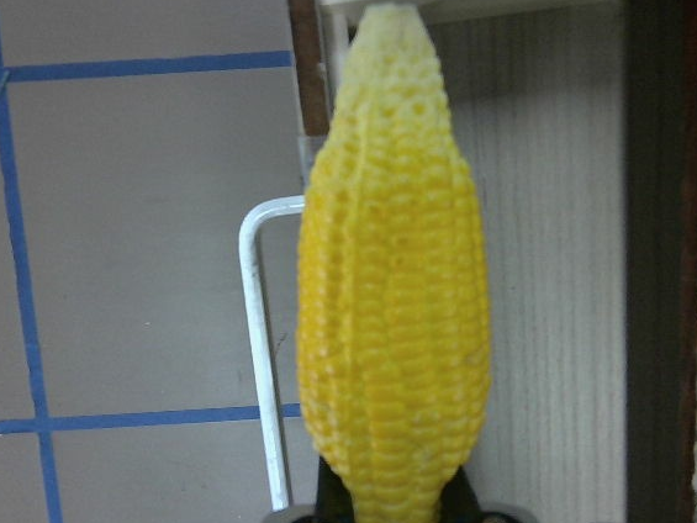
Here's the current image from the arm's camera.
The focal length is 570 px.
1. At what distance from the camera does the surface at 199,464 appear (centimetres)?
41.1cm
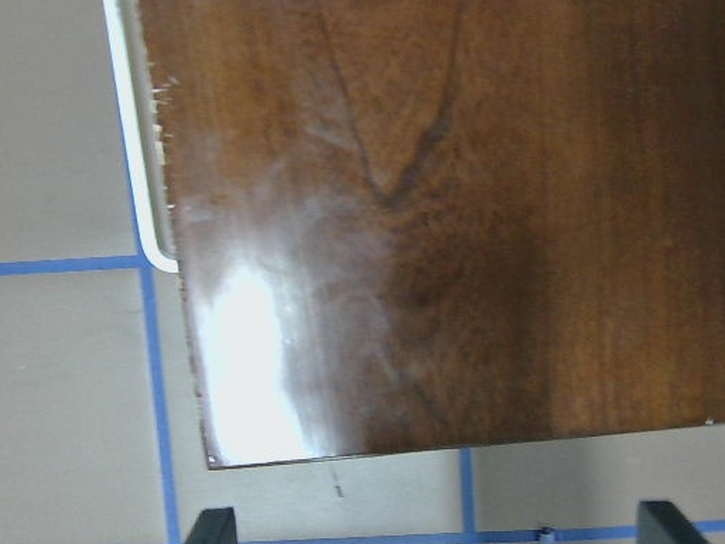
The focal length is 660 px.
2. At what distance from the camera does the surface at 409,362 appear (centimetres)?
29.6cm
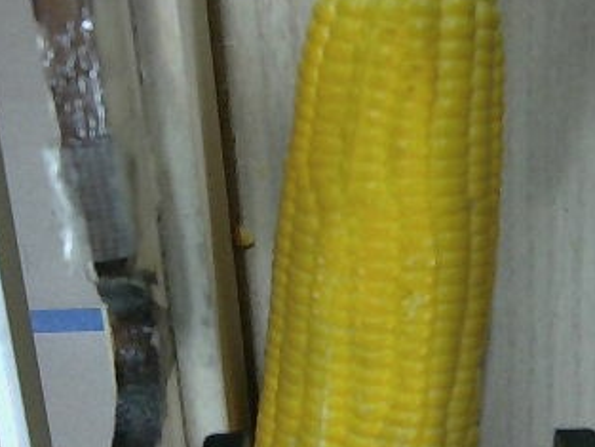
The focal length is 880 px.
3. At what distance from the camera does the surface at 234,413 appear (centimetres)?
20.9cm
